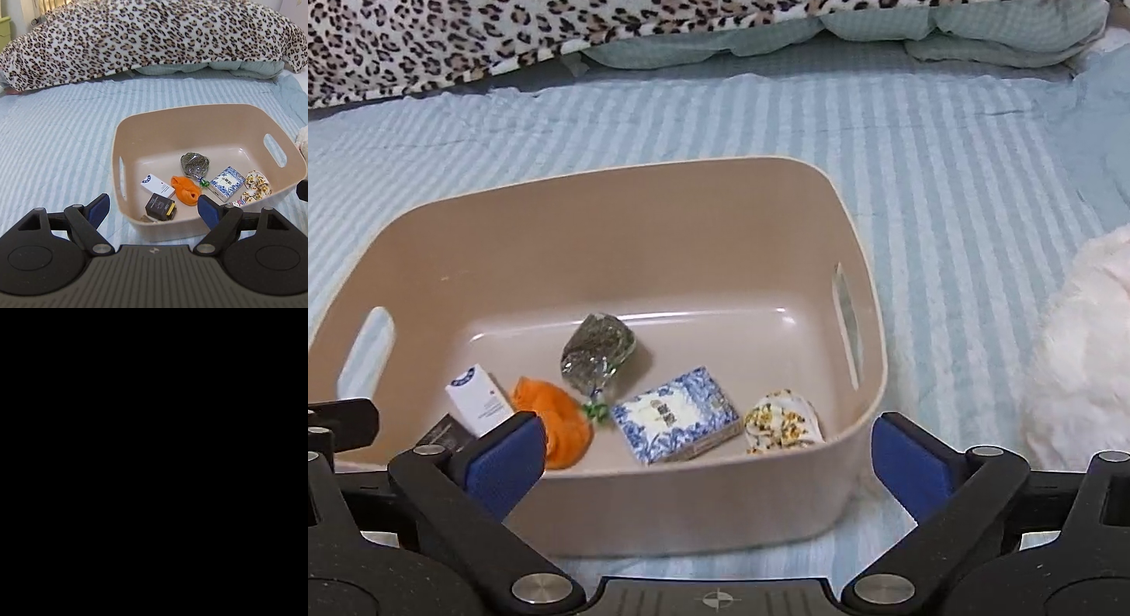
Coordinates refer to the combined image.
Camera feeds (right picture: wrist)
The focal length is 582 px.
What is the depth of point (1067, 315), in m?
0.24
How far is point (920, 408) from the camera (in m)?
0.33
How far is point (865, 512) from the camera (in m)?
0.29
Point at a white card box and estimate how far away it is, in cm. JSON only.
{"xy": [478, 391], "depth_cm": 36.2}
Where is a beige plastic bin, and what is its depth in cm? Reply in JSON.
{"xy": [643, 184], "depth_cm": 35.3}
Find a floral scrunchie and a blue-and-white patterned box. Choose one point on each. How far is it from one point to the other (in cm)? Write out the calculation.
Floral scrunchie: at (782, 421), depth ~ 31.6 cm
Blue-and-white patterned box: at (678, 414), depth ~ 32.7 cm
Gap across the image ~ 5.9 cm
Depth gap = 32.7 - 31.6 = 1.1 cm
Distance = sqrt(gap across the image**2 + depth gap**2) = sqrt(5.9**2 + 1.1**2) = 6.0 cm
